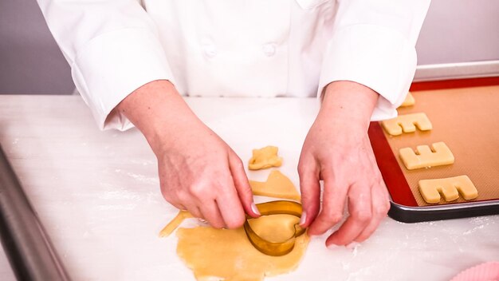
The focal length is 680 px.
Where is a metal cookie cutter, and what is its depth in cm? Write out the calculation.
Position in the image: (276, 211)
Edge pixels: (262, 252), (289, 201)
Size in pixels = √((289 − 262)² + (252 − 201)²) = 58 px
Real size ≈ 6.4 cm
Depth = focal length × real size ÷ size in pixels = 680 × 6.4 ÷ 58 = 75.0 cm
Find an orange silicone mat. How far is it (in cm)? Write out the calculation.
Position in the image: (459, 135)
Edge pixels: (445, 203), (464, 89)
Size in pixels = √((464 − 445)² + (203 − 89)²) = 116 px
Real size ≈ 15.4 cm
Depth = focal length × real size ÷ size in pixels = 680 × 15.4 ÷ 116 = 90.3 cm
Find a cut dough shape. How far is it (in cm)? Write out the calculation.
Position in the image: (447, 188)
Edge pixels: (419, 190), (476, 187)
Size in pixels = √((476 − 419)² + (190 − 187)²) = 57 px
Real size ≈ 6.7 cm
Depth = focal length × real size ÷ size in pixels = 680 × 6.7 ÷ 57 = 79.9 cm
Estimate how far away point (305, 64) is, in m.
0.954
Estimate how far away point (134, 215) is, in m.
0.792
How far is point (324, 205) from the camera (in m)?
0.728
